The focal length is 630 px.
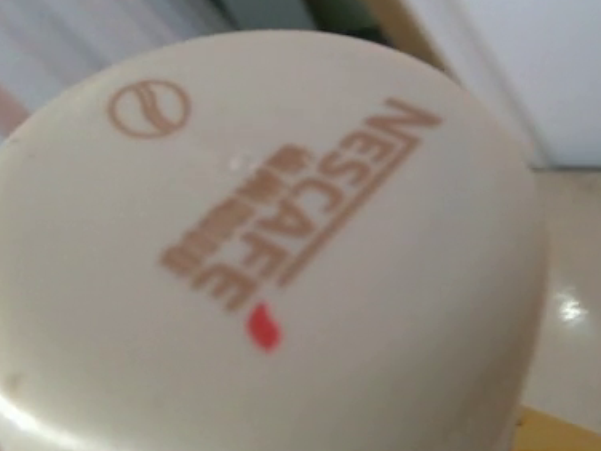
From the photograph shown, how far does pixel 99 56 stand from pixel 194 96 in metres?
0.73

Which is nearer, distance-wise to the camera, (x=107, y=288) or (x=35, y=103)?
(x=107, y=288)

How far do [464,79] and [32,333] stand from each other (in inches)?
29.01

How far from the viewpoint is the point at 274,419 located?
4.2 centimetres

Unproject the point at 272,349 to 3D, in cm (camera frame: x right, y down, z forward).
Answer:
(-0.2, 0.9, 4.4)

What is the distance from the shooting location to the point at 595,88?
0.63m

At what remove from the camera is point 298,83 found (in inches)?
2.41

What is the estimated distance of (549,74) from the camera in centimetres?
64.8

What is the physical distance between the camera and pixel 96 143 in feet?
0.19

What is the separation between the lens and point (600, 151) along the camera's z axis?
2.307 feet

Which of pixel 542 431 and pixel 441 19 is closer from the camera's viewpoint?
pixel 542 431

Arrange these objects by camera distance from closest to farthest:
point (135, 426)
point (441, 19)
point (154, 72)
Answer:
1. point (135, 426)
2. point (154, 72)
3. point (441, 19)

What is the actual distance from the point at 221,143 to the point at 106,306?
0.058ft

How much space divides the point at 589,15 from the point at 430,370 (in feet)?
1.99

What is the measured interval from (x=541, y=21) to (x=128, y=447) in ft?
2.10

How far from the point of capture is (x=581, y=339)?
57.9cm

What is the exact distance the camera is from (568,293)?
61.7 centimetres

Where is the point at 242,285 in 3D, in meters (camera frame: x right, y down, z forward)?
(-0.004, 0.004, 0.048)

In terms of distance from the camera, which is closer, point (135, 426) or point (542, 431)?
point (135, 426)

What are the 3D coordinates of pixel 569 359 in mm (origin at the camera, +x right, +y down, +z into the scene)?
(246, 121, 575)

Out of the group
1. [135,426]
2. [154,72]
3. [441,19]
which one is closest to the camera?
[135,426]

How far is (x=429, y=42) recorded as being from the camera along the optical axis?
0.71m
